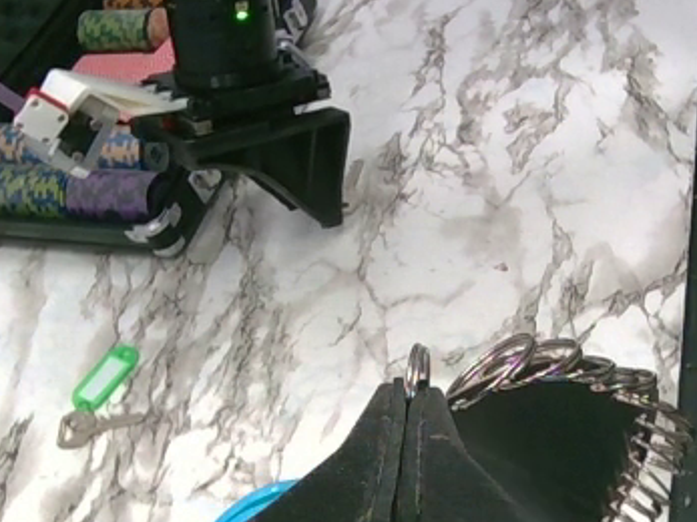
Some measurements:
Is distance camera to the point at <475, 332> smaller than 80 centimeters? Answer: Yes.
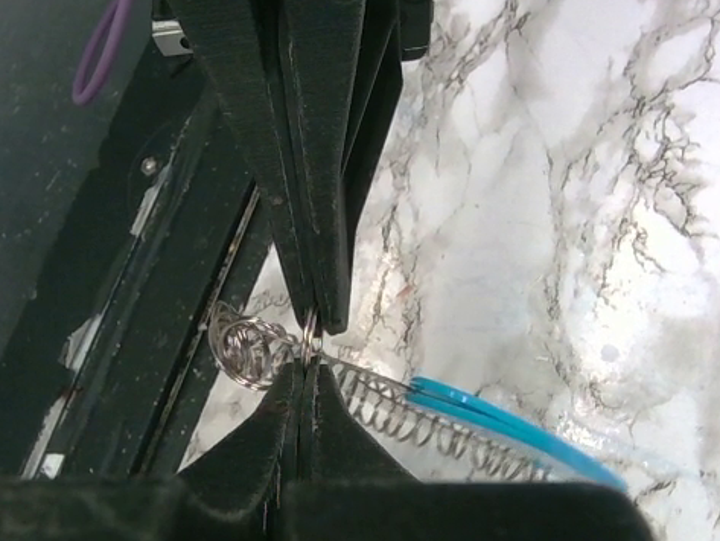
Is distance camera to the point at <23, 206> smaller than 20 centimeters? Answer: No.
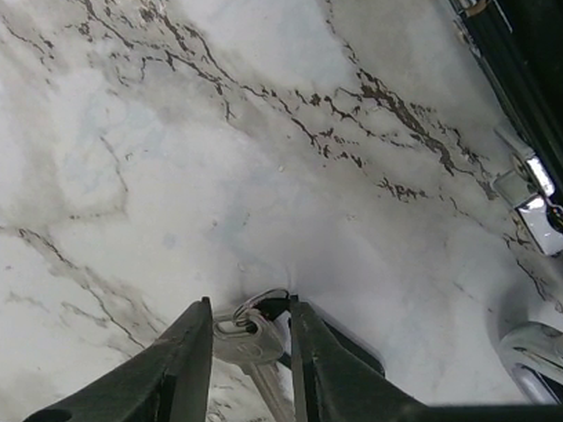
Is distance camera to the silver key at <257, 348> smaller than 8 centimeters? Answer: No.
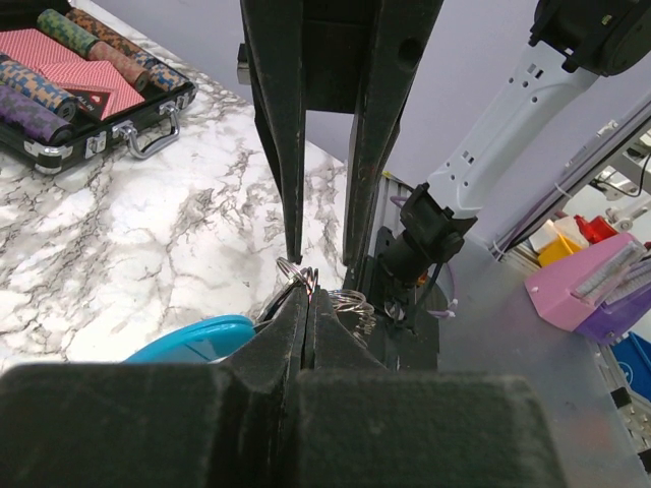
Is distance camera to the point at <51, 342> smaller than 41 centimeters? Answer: Yes.
